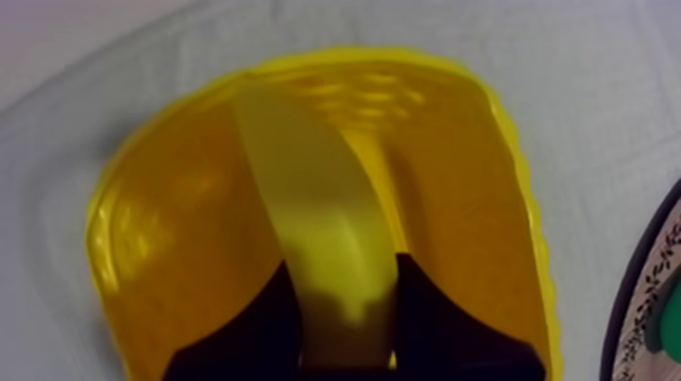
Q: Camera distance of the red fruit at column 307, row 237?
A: I don't see the red fruit anywhere in the frame.
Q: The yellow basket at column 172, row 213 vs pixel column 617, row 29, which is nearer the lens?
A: Of the yellow basket at column 172, row 213 and pixel column 617, row 29, the one in front from the camera's view is the yellow basket at column 172, row 213.
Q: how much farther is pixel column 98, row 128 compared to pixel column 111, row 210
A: The front-to-back separation from pixel column 111, row 210 back to pixel column 98, row 128 is 10.4 cm.
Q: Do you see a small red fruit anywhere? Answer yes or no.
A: no
